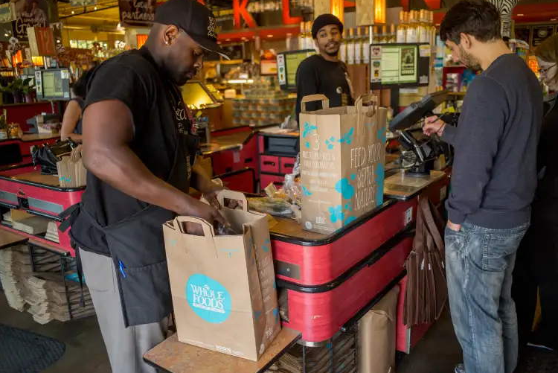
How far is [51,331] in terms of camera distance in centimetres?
327

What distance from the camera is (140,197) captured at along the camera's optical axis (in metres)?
1.51

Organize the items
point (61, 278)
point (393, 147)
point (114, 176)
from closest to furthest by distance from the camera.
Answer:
point (114, 176) < point (61, 278) < point (393, 147)

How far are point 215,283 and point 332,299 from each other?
0.54 m

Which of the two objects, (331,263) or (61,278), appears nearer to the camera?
(331,263)

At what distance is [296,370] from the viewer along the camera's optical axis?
6.72ft

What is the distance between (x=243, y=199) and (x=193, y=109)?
4.26 metres

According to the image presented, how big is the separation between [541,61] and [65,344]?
3.41m

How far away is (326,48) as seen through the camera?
4041 millimetres

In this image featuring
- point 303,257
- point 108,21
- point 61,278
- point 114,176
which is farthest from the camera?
point 108,21

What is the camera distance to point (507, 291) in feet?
7.22

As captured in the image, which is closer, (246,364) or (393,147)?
(246,364)

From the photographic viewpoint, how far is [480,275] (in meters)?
1.97

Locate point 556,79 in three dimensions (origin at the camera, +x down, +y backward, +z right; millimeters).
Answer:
(-576, -2471, 1494)

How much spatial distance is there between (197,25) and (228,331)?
1.10m

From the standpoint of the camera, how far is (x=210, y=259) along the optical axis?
159 cm

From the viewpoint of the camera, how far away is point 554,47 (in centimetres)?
248

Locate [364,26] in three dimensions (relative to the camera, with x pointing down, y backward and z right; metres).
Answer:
(-1.82, -5.25, 0.97)

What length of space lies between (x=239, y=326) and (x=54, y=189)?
175 centimetres

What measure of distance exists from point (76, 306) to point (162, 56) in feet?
7.59

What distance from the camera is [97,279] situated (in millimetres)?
1830

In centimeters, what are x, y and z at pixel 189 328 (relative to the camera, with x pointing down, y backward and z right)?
(55, -178, -35)

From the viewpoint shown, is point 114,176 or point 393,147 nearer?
point 114,176
